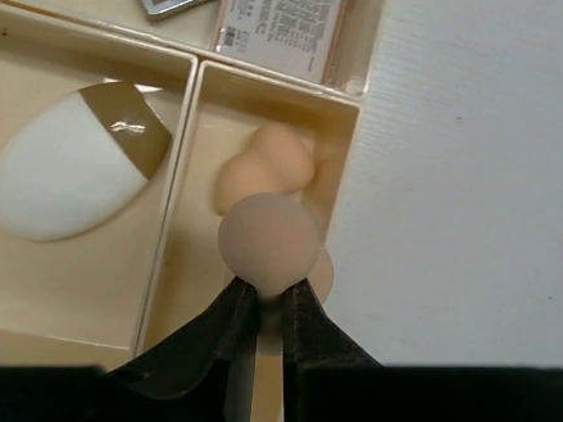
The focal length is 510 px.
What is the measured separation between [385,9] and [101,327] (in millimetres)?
224

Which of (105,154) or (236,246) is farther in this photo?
(105,154)

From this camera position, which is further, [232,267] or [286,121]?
[286,121]

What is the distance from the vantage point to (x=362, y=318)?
31.3 cm

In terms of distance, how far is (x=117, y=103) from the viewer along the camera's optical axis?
0.252 metres

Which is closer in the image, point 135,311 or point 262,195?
point 262,195

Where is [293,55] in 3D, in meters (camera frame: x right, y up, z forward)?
(0.006, 0.082, 0.268)

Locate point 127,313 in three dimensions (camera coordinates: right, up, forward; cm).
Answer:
(-8.8, -5.9, 28.8)

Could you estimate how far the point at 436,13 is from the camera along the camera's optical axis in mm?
299

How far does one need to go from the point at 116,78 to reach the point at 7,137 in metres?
0.065

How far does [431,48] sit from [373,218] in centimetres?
10.7

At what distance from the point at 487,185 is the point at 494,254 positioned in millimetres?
46

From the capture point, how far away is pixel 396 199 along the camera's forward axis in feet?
1.012

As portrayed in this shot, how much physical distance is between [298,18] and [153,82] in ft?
0.277

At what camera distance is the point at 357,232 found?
12.07 inches

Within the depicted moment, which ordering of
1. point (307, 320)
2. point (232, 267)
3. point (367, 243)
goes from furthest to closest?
1. point (367, 243)
2. point (232, 267)
3. point (307, 320)

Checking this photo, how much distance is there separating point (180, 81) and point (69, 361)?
0.532 ft

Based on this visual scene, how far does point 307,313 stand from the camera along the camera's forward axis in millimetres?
108

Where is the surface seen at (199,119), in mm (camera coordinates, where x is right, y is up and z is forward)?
(-45, 50, 281)

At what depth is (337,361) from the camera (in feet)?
0.270

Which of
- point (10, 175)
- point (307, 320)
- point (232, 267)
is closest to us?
point (307, 320)

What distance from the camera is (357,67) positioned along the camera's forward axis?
0.793 feet

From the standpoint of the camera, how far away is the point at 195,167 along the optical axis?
0.284 m
